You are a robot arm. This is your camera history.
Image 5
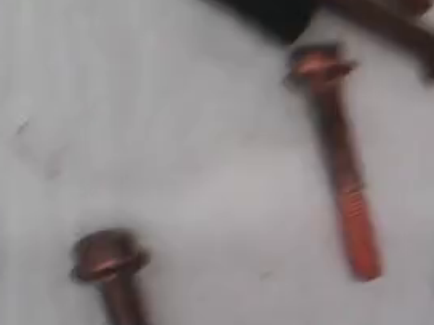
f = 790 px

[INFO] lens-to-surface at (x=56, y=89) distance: 21 centimeters
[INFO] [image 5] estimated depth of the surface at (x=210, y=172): 23 centimeters
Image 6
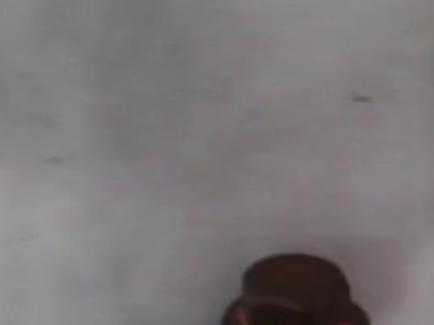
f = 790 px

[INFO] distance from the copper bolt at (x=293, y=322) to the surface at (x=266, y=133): 3 centimeters
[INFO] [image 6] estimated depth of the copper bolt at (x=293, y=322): 10 centimeters
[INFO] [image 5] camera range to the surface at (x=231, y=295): 23 centimeters
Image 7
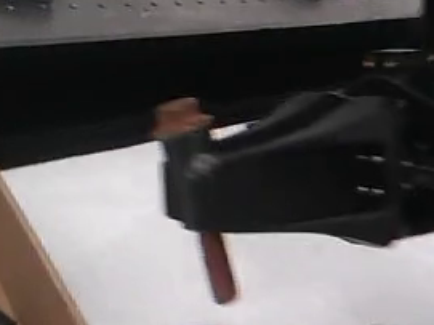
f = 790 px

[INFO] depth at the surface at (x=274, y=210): 27 centimeters
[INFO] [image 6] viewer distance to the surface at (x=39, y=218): 12 centimeters
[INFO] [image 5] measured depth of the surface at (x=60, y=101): 21 centimeters
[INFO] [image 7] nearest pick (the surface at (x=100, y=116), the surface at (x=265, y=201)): The surface at (x=265, y=201)
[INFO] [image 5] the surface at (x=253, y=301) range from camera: 23 centimeters
